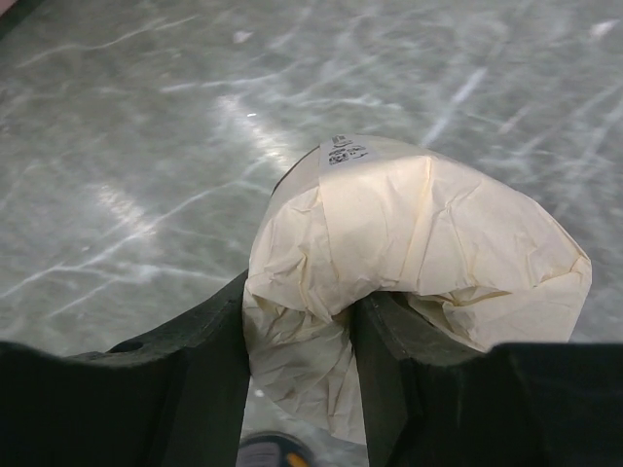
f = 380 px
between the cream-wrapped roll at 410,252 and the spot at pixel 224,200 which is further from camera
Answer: The spot at pixel 224,200.
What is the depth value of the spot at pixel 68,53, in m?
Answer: 0.267 m.
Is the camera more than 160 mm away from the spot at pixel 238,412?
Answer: Nope.
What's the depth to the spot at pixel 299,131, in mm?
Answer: 271 mm.
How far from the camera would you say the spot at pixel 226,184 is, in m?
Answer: 0.273 m.
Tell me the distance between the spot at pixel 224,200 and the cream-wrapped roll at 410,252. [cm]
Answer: 19.2 cm.
